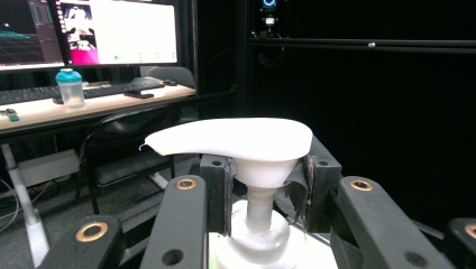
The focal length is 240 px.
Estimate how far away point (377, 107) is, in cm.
101.0
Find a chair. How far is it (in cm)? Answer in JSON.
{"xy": [120, 148], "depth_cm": 129.9}
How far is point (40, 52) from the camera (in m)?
1.196
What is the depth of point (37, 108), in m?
1.004
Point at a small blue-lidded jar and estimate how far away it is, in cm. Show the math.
Location: (71, 89)
Opposite edges: (67, 69), (72, 108)
Span in the image = sqrt((72 - 67)^2 + (108 - 69)^2) = 39 px
Real span: about 15.8 cm
Distance from the camera = focal length * real span / span in the image = 240 * 15.8 / 39 = 97.2 cm
